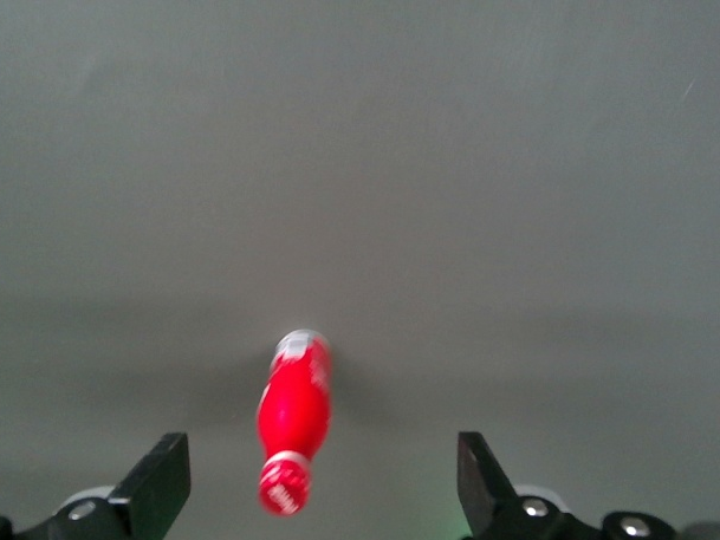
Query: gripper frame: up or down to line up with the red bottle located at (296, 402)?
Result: down
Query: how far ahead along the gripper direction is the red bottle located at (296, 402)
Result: 0.156m
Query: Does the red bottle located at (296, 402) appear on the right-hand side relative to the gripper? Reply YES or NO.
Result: NO
